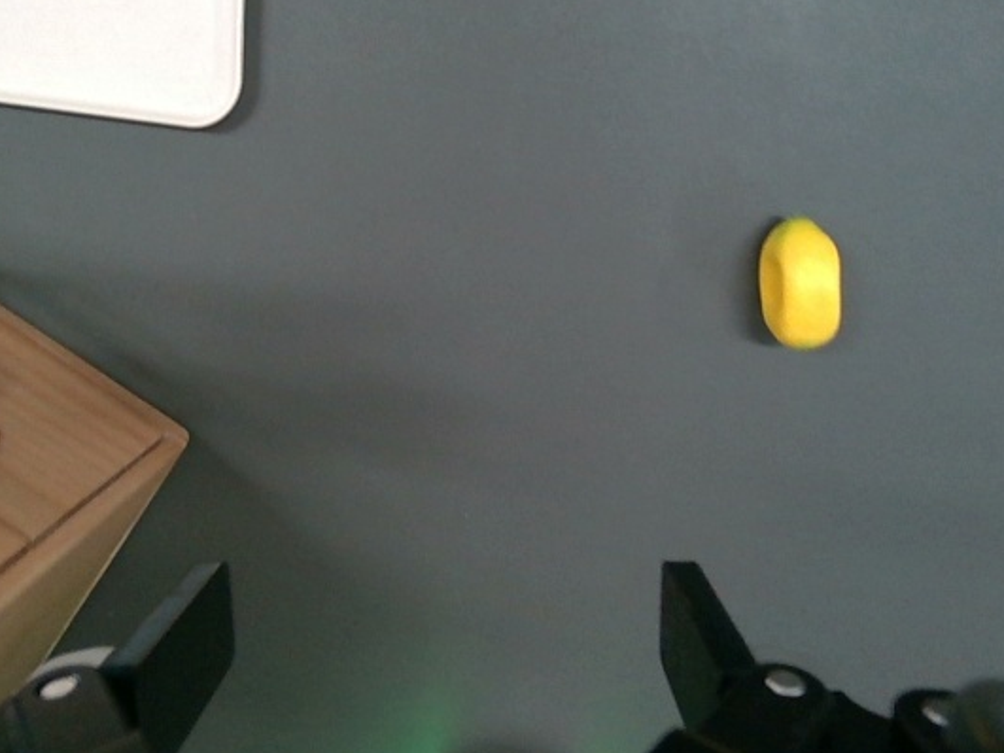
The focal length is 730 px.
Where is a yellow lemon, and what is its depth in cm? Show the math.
Pixel: (800, 258)
Endpoints: (799, 218), (799, 349)
Size in the image = 349 - 218 = 131 px
Real size ~ 8.2 cm
Depth = focal length * real size / size in the image = 730 * 8.2 / 131 = 45.7 cm
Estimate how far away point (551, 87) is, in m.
0.467
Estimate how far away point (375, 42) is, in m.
0.466
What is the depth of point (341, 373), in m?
0.529
